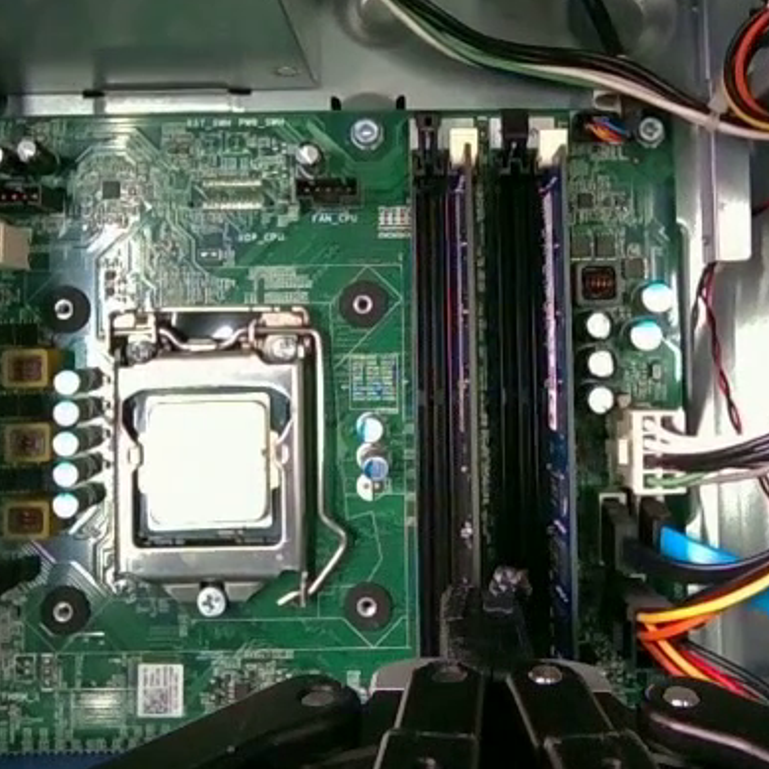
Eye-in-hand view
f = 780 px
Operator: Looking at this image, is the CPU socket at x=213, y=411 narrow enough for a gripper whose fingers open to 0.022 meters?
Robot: no
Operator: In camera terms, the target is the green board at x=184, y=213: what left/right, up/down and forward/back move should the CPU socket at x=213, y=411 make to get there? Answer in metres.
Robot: 0.010 meters to the left, 0.049 meters up, 0.008 meters forward
